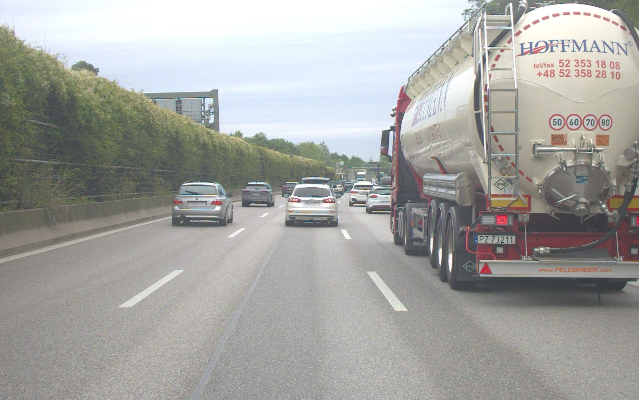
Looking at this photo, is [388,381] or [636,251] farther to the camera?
[636,251]

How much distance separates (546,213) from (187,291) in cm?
507

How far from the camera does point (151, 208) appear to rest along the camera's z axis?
42.3 metres

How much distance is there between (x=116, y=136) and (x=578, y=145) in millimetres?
26016

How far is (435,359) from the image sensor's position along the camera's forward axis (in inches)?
390

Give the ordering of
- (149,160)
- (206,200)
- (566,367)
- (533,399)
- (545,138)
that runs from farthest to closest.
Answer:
(149,160) → (206,200) → (545,138) → (566,367) → (533,399)

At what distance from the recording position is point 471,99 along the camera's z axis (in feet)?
47.6

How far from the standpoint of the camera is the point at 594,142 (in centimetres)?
1276

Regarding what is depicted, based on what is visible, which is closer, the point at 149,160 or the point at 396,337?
the point at 396,337

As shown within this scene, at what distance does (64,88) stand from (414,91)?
32.7 ft

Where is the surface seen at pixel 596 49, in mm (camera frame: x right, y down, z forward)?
(3131, -1629, 12798)

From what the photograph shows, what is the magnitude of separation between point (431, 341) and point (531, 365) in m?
1.60

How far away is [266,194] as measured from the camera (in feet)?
215

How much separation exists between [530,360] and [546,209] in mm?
3832

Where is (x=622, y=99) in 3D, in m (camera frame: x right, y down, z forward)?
(3.41, -1.07, 12.74)

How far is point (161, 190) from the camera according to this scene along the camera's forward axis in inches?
1915

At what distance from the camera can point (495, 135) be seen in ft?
44.2

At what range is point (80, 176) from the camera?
2926cm

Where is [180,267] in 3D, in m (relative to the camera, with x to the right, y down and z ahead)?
(-2.37, 1.24, 19.84)

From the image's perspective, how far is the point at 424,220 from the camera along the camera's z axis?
74.6 feet

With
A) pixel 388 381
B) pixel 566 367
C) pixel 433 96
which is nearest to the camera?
pixel 388 381

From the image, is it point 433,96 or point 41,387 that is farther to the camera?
point 433,96

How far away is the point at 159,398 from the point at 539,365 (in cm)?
335
